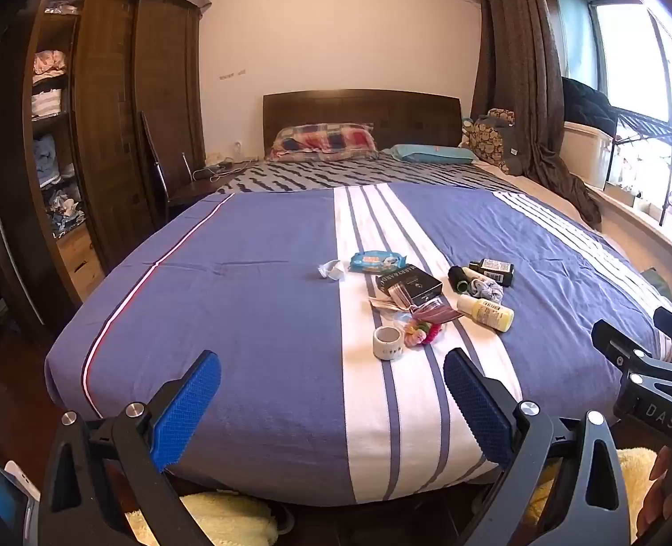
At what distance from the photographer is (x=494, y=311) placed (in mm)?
304

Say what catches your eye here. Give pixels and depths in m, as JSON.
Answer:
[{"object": "small white tape roll", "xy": [388, 342], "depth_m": 0.282}, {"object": "pale yellow bottle", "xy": [486, 313], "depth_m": 0.312}, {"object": "blue wipes packet", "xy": [375, 261], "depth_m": 0.461}, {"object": "black box", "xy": [408, 283], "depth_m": 0.391}, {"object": "crumpled white scrap", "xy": [332, 270], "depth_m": 0.437}, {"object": "bed", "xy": [245, 300], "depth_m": 0.400}]

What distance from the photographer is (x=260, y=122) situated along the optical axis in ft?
5.884

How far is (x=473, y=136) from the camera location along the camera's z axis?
1.602 m

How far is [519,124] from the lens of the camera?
121.9 centimetres

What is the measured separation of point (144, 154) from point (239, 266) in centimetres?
133.9

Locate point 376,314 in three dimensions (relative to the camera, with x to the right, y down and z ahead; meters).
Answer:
(0.054, 0.056, 0.366)

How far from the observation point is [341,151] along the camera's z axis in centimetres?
149.9

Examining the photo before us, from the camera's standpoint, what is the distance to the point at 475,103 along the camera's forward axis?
63.95 inches

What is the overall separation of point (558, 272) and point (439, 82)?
187.5 centimetres

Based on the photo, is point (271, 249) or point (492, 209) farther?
point (492, 209)

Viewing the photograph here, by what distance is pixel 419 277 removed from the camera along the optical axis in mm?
403

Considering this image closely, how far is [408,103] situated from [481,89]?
2.090 ft

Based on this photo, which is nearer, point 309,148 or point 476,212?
point 476,212

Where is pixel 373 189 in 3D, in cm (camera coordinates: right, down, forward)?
(13.0, -29.0, 91.6)

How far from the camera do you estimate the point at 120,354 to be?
11.37 inches

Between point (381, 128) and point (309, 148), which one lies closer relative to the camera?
point (309, 148)

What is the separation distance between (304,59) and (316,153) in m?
0.870
